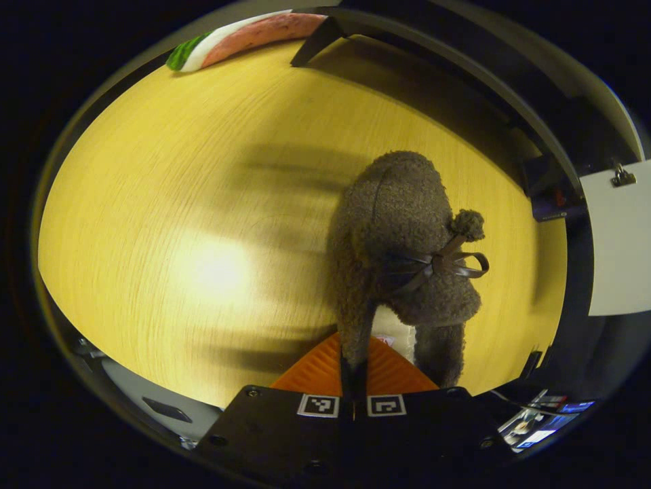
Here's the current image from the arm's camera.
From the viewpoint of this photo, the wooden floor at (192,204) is 5.4 inches away.
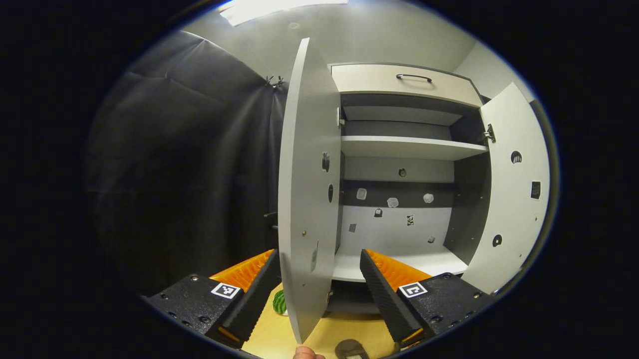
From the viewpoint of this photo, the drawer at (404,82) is 13.4 inches away.
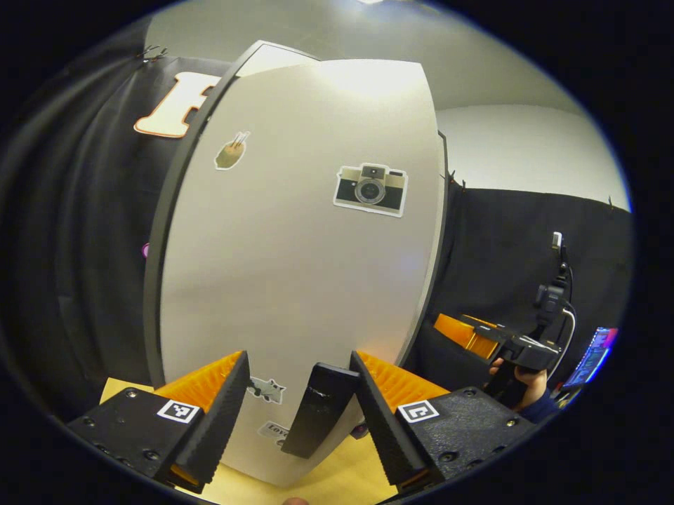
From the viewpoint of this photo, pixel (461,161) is 81.5 inches away.
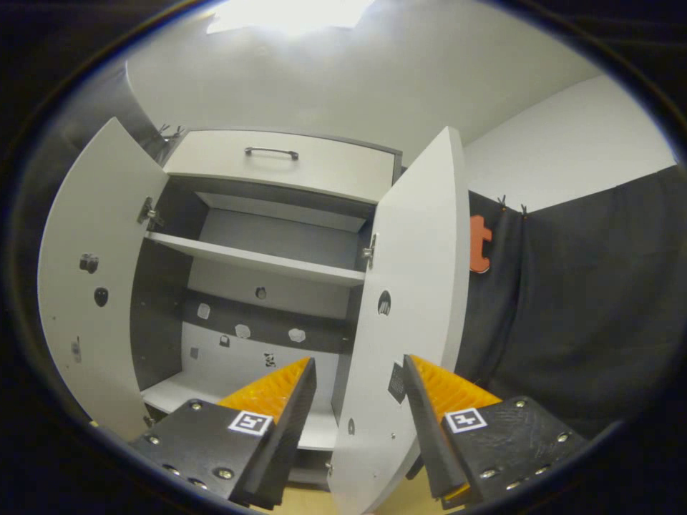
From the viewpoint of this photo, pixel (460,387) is 3.5 inches away.
